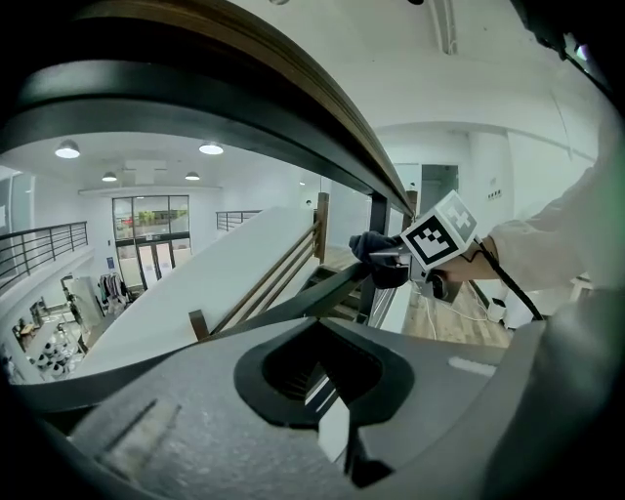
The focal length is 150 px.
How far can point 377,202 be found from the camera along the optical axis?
1.123ft

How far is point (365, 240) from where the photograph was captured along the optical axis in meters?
0.31

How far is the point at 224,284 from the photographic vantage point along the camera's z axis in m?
1.42

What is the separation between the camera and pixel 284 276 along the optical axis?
2062mm

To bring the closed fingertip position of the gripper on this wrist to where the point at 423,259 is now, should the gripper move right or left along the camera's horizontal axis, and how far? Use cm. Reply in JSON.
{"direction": "right", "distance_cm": 14.6}

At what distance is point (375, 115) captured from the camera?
5.075 feet

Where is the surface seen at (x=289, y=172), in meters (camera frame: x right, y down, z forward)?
(-0.545, -1.585, 3.025)

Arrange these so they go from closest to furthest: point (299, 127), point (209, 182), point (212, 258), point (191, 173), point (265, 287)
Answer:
1. point (299, 127)
2. point (212, 258)
3. point (265, 287)
4. point (191, 173)
5. point (209, 182)

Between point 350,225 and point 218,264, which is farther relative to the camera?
point 350,225

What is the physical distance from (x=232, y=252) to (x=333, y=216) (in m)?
3.51

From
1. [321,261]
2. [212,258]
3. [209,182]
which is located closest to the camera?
[212,258]

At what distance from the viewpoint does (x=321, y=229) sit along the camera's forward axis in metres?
2.46

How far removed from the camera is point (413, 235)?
0.603 feet

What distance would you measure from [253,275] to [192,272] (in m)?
0.68

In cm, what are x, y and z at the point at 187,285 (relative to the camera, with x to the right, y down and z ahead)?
(-120.7, 39.2, 113.4)

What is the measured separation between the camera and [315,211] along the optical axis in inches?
96.20

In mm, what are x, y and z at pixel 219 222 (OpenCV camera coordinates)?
(-4464, -1060, 6210)

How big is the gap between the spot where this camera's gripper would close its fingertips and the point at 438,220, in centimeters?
17.4

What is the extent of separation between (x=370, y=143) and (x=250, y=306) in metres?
1.96

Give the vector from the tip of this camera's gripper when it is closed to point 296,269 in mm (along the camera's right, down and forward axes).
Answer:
(-280, 312, 2081)

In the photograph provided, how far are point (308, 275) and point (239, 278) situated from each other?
1140mm

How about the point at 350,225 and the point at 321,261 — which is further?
the point at 350,225

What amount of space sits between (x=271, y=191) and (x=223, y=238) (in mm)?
2468

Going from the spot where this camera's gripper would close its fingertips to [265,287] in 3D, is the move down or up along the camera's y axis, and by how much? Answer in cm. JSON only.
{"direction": "down", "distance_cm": 50.2}

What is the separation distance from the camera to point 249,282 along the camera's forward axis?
1.65 m

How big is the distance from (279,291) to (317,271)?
0.73 meters
